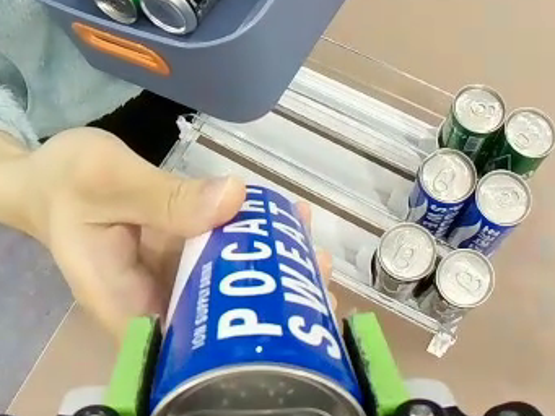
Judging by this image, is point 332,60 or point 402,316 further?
point 332,60

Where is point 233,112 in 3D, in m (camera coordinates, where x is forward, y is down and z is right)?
(0.392, -0.064, -0.030)

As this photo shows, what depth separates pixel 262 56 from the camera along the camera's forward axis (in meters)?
0.349

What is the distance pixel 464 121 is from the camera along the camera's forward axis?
51.6 cm

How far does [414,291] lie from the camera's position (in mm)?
554

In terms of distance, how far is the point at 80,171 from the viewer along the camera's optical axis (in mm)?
238

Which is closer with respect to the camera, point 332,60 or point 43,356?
point 43,356

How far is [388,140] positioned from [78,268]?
483mm

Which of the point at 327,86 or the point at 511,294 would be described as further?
the point at 327,86

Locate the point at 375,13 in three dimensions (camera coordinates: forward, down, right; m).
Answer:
(0.728, -0.252, 0.129)

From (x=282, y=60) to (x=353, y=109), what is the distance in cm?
31.8

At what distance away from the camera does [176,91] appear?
0.393m

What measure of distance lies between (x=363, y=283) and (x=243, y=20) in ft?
1.017

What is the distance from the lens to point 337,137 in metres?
0.669

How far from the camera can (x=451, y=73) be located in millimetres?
690

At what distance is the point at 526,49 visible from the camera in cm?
69.5

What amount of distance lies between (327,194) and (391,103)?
0.139 metres

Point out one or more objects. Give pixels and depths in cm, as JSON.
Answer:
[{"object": "blue can", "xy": [254, 319], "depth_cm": 12.5}]
